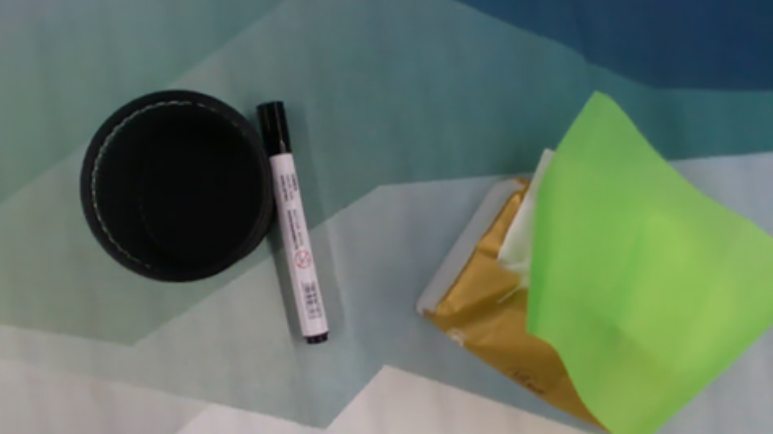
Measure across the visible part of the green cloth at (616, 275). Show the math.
True span ≈ 13.0 cm
Edge pixels: (536, 209), (726, 367)
Span in pixels = √((726 - 536)² + (367 - 209)²) = 247 px
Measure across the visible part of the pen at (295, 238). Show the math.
True span ≈ 14.2 cm
Edge pixels: (268, 102), (317, 342)
Span in pixels = √((317 - 268)² + (342 - 102)²) = 245 px
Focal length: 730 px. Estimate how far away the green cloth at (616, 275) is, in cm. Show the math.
Depth = focal length · true span / span in pixels = 730 · 13.0 / 247 = 38.4 cm
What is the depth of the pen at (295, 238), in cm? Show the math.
Depth = focal length · true span / span in pixels = 730 · 14.2 / 245 = 42.3 cm
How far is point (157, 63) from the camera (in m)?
0.43
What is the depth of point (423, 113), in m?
0.43
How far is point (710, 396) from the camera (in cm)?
44.0
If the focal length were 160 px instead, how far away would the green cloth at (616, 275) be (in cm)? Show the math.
Depth = focal length · true span / span in pixels = 160 · 13.0 / 247 = 8.4 cm
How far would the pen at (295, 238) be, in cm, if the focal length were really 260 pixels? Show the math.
Depth = focal length · true span / span in pixels = 260 · 14.2 / 245 = 15.1 cm
